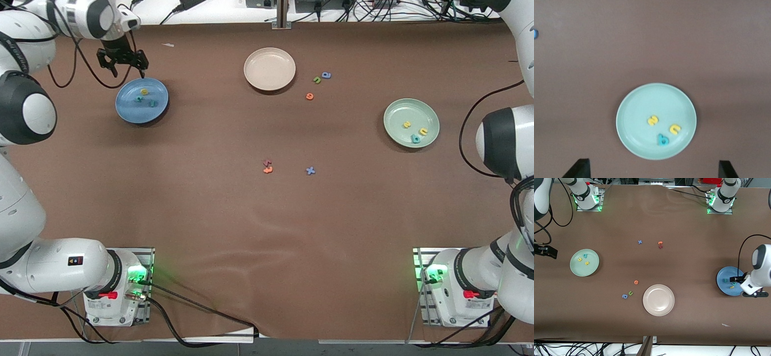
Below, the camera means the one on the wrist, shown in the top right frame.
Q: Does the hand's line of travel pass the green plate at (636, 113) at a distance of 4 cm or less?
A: No.
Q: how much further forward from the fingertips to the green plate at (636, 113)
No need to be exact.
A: 39 cm.
